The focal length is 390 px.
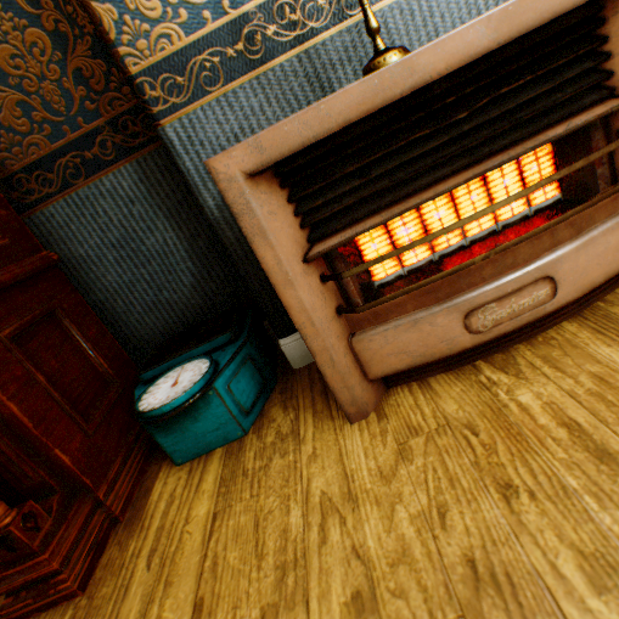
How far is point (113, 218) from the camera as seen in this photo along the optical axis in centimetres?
185

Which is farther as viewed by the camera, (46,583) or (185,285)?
(185,285)

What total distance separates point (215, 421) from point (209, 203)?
83 cm

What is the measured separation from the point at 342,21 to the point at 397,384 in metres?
1.26

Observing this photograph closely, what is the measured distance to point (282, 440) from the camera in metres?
1.38

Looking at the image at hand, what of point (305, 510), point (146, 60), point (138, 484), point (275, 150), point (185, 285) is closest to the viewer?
point (275, 150)

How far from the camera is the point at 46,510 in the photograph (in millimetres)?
1327

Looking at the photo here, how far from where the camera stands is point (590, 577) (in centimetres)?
65

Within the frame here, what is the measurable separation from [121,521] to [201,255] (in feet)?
3.79

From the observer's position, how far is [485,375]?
46.8 inches

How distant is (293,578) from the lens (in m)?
0.91

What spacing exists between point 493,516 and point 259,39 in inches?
61.5

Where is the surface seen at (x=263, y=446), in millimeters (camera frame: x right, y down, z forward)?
(-164, 497, 1405)

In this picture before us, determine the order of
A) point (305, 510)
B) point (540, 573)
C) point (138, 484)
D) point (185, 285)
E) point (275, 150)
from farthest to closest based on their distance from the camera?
point (185, 285)
point (138, 484)
point (305, 510)
point (275, 150)
point (540, 573)

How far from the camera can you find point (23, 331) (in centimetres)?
146

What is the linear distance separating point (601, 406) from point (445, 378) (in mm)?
435

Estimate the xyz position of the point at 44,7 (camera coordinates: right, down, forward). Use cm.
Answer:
(-101, -116, 156)

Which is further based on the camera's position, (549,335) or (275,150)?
(549,335)

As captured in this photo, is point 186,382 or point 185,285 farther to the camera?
point 185,285

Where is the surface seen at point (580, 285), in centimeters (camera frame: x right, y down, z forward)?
(82, -7, 114)

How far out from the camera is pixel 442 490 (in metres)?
0.92

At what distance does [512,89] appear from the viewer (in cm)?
106

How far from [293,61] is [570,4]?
83cm
